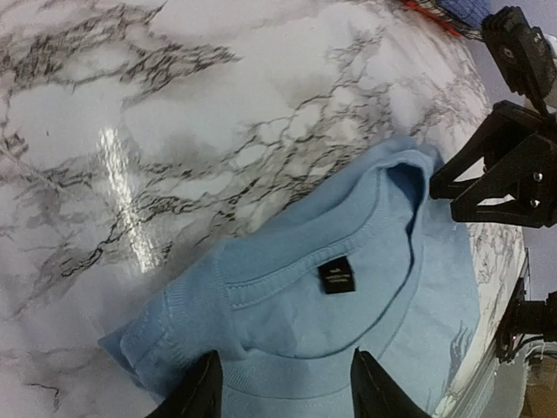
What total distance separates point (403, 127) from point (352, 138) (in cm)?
7.6

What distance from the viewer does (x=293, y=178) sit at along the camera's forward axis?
0.537ft

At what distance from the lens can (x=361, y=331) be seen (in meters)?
0.159

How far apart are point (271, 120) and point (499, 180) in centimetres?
14.3

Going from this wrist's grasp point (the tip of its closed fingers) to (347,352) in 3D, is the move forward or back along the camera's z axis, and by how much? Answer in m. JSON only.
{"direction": "forward", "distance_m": 0.058}

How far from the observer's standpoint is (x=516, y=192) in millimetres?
158

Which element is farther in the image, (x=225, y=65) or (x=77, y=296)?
(x=225, y=65)

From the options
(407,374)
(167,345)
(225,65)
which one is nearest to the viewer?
(167,345)

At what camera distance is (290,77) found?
17.3 cm

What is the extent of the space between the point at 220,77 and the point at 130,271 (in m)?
0.108

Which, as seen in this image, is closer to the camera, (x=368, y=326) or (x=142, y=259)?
(x=142, y=259)

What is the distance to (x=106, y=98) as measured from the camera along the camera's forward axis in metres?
0.111

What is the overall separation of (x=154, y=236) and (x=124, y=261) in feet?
0.057

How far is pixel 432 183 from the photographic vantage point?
0.626 feet

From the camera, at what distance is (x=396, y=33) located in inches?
10.57

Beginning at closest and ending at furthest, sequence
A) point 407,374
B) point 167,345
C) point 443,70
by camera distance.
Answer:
point 167,345 < point 407,374 < point 443,70

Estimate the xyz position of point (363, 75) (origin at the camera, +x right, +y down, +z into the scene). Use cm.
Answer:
(6.5, -11.4, 21.6)

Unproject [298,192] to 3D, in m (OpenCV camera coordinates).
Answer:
(0.008, -0.013, 0.164)

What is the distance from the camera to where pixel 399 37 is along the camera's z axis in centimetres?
27.0

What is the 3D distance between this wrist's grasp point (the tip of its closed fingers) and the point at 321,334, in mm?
56

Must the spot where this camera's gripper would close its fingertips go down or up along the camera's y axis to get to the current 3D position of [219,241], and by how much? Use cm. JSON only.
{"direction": "up", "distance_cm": 4.1}

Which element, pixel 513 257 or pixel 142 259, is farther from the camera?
pixel 513 257

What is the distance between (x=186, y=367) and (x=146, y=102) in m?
0.117

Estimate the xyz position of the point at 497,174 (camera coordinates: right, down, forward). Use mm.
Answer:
(130, -25, 145)

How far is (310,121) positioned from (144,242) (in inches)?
4.70

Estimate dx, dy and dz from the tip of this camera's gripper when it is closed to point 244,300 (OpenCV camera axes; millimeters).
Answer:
(-18, -15, 33)

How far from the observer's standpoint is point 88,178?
105 millimetres
